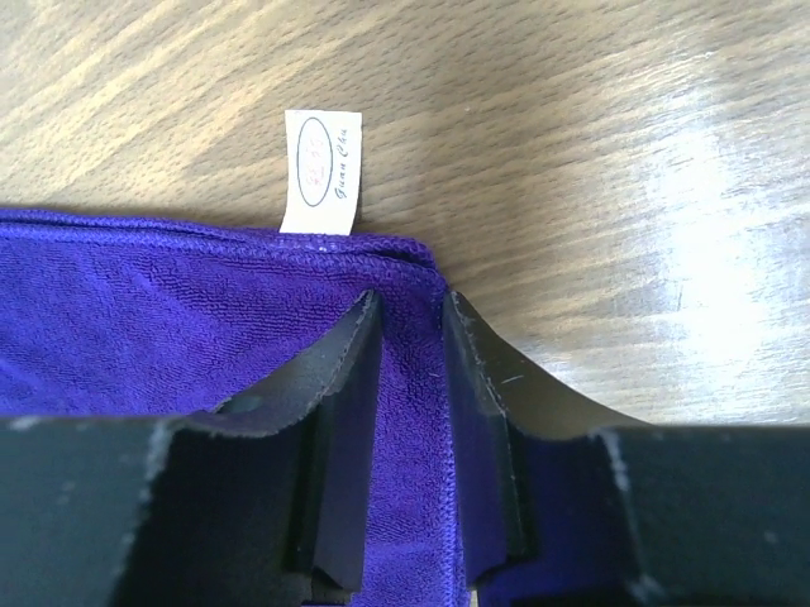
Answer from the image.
- Distance from camera: which is greater, the purple cloth or the white tag?
- the purple cloth
- Please estimate the real-world length of the white tag, taking its longest visible dimension. Roughly is fine.
- 3 cm
